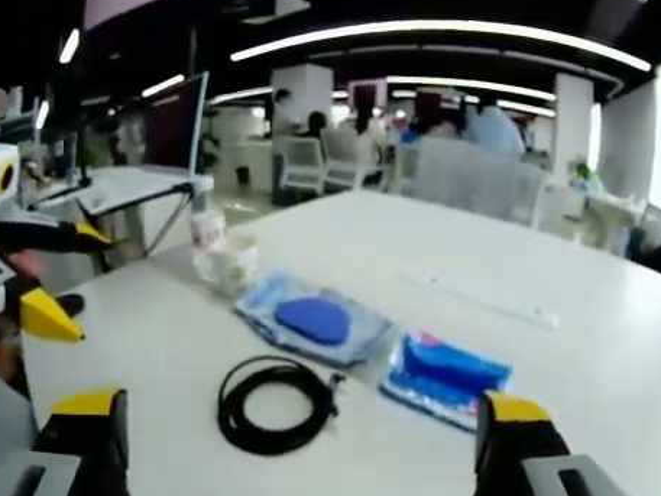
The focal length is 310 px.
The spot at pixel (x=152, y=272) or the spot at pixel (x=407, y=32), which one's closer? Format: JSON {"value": "spot at pixel (x=152, y=272)"}
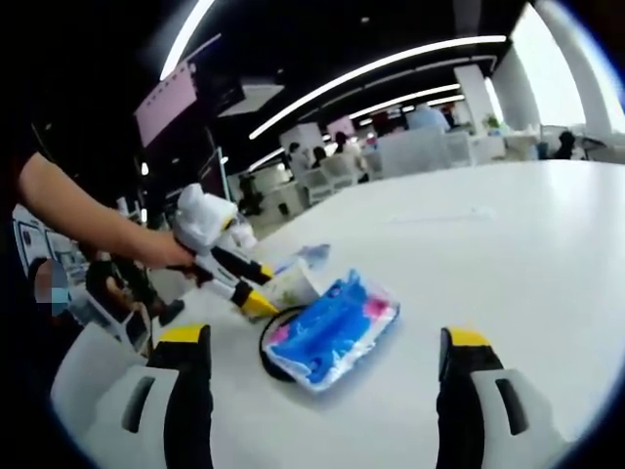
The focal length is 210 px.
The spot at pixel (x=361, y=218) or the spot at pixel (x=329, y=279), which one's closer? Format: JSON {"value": "spot at pixel (x=329, y=279)"}
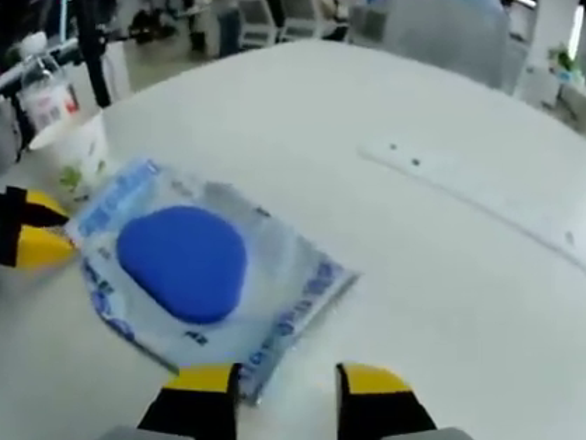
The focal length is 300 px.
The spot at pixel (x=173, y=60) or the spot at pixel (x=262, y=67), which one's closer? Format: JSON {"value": "spot at pixel (x=262, y=67)"}
